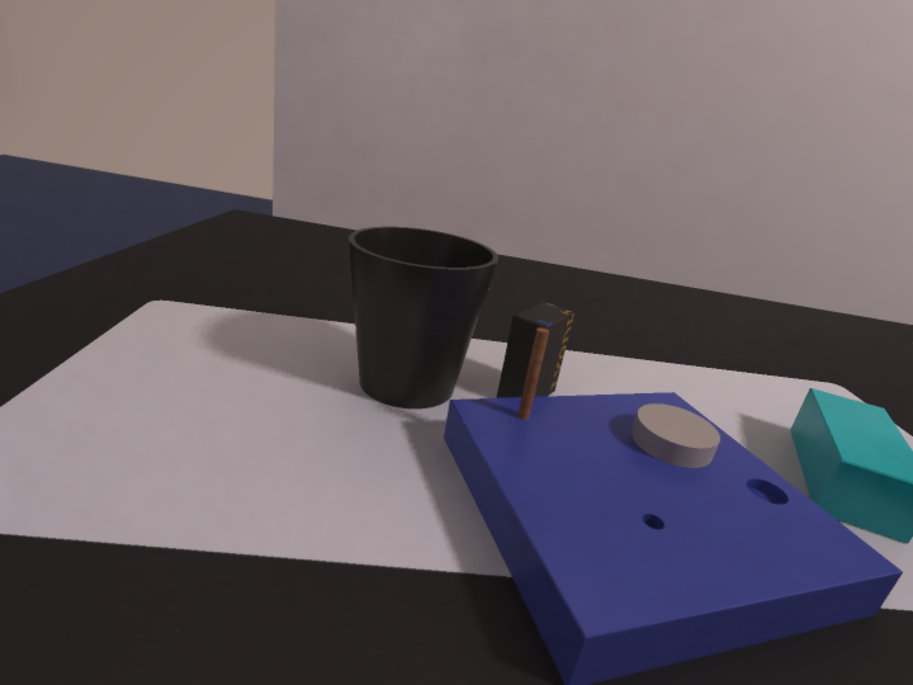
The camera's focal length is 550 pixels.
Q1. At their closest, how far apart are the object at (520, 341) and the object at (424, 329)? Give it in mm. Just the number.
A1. 19

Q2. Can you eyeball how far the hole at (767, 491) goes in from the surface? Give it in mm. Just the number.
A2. 6

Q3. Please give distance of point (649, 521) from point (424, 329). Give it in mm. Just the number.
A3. 141

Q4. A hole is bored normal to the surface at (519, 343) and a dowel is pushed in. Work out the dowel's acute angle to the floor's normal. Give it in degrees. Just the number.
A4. 90

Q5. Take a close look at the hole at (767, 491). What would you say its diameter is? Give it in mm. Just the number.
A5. 18

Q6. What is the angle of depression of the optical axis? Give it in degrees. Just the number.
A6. 24

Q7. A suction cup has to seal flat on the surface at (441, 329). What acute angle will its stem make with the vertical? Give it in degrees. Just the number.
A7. 82

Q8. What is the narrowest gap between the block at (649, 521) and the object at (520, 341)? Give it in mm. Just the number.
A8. 21

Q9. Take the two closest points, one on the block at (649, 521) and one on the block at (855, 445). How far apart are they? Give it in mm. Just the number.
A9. 32

